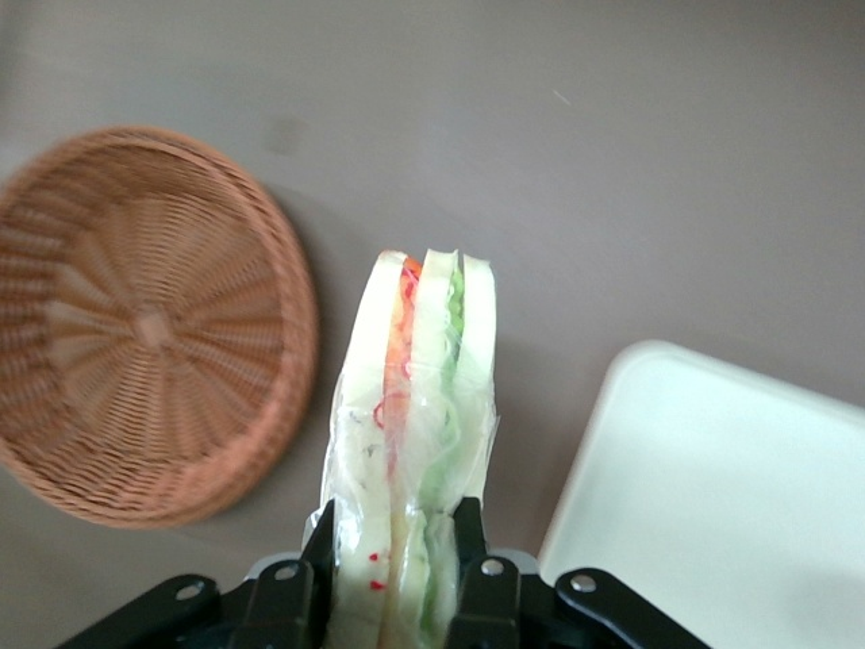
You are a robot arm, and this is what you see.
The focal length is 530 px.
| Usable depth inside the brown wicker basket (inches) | 2 |
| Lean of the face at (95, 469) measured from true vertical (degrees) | 37 |
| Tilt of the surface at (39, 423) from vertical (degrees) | 29 |
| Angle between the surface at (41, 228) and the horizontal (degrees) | 59 |
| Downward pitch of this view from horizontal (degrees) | 81 |
